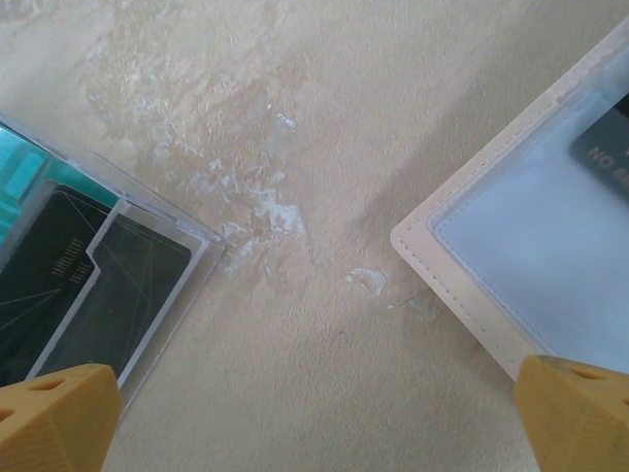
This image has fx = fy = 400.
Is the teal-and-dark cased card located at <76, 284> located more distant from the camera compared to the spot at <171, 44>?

Nope.

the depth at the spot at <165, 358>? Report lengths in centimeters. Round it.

17 centimeters.

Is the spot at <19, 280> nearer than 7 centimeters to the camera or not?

Nope.

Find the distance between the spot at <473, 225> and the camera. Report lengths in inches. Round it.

5 inches, roughly.

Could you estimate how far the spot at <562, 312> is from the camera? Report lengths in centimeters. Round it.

Estimated at 12 centimeters.

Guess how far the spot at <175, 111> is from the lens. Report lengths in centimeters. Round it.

19 centimeters.

